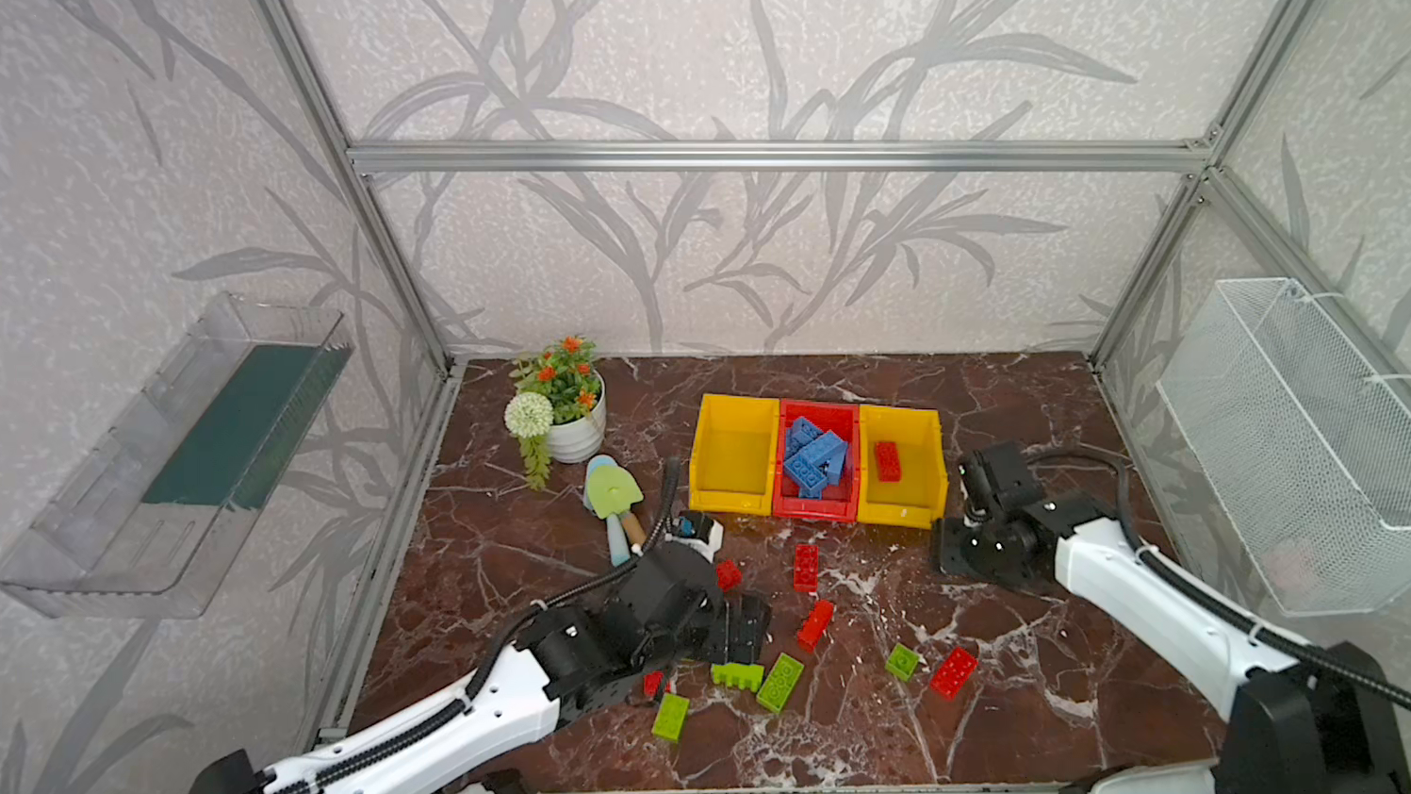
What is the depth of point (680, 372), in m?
1.22
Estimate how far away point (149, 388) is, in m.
0.66
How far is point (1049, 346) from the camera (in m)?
1.27
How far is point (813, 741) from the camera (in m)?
0.83
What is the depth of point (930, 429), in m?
1.05
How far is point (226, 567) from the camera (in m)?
0.61
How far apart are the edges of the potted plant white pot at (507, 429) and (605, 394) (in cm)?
14.8
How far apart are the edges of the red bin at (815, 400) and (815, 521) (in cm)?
18.8
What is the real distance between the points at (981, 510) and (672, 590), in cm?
33.4
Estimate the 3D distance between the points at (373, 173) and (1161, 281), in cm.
119.5
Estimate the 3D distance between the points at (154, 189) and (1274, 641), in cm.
102.2
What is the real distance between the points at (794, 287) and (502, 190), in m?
0.48
